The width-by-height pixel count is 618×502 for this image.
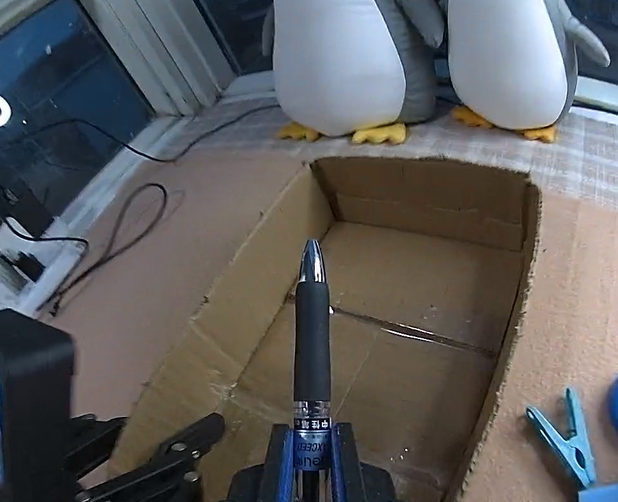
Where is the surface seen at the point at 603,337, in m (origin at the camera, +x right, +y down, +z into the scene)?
(0.179, 0.042, 0.188)

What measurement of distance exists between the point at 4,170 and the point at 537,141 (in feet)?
2.122

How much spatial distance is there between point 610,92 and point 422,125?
0.230 meters

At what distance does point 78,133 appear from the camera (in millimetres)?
547

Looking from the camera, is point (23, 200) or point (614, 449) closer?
point (614, 449)

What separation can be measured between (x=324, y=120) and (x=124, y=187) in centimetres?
34.3

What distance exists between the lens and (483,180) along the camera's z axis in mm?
227

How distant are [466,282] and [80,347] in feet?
1.190

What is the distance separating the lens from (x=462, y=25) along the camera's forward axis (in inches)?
11.66

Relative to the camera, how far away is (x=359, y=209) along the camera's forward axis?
30.4 cm

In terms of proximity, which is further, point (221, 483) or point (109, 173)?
point (109, 173)

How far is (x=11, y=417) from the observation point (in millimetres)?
85

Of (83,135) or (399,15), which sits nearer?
(399,15)

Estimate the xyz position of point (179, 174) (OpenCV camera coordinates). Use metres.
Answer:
(-0.172, -0.108, 0.509)

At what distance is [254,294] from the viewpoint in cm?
26.4

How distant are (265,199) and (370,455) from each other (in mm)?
267

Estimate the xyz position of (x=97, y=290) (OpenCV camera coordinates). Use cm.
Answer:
(-24.1, 3.5, 40.5)

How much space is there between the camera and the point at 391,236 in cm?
29.2

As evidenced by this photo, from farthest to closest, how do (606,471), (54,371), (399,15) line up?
1. (399,15)
2. (606,471)
3. (54,371)

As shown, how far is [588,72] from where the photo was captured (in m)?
0.337

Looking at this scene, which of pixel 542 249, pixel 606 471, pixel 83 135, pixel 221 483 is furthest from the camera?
pixel 83 135

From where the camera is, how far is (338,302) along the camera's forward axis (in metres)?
0.267

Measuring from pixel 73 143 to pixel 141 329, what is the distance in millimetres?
402
